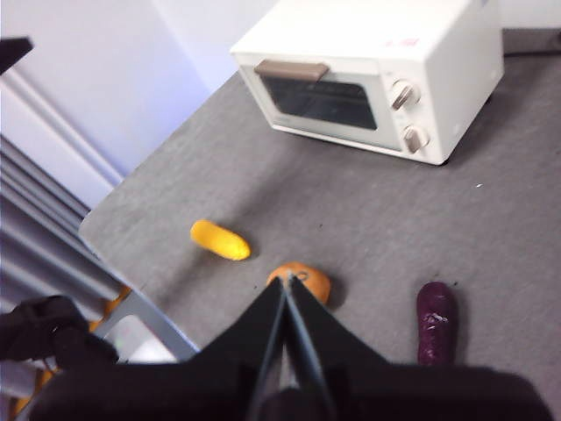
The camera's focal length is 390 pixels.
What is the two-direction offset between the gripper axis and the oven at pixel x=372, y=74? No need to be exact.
0.11 m to the right, 0.05 m up
